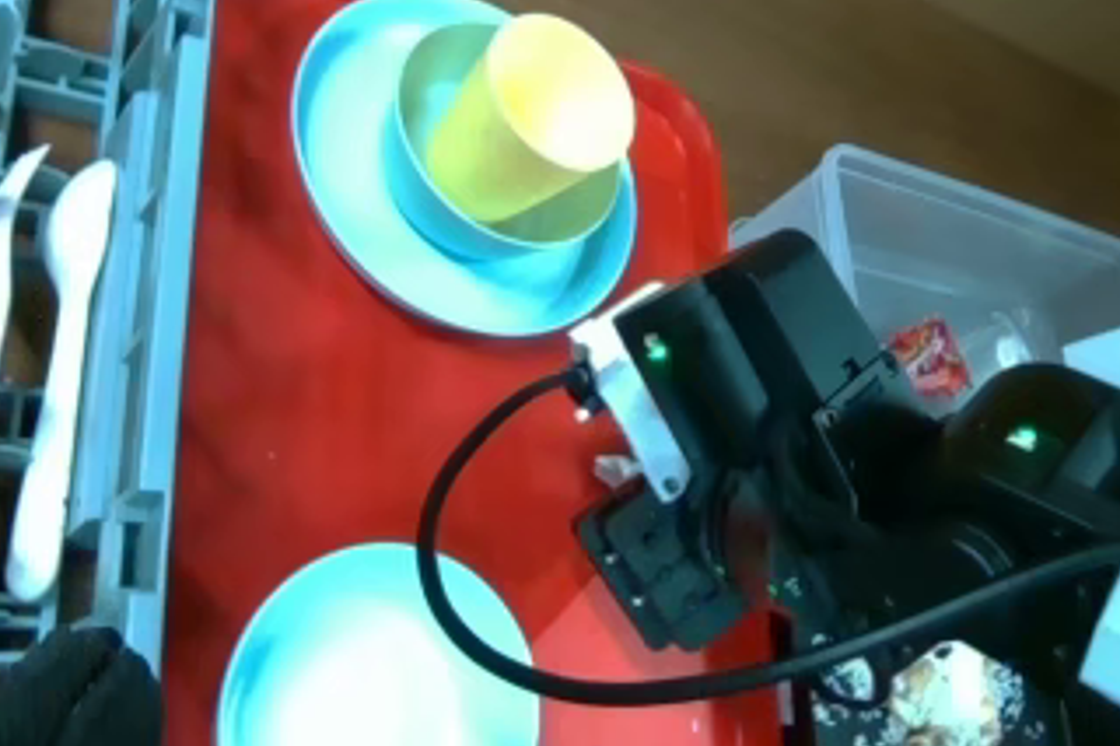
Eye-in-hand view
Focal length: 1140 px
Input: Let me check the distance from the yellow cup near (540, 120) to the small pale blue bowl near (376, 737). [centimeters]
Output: 25.1 cm
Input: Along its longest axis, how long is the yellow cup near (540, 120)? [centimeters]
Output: 9.6 cm
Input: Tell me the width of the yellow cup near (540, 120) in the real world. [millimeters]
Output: 64 mm
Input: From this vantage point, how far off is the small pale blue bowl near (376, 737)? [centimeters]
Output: 42.2 cm
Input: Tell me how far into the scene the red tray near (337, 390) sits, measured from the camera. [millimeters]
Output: 477 mm
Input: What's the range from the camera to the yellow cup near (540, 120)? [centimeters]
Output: 48.0 cm
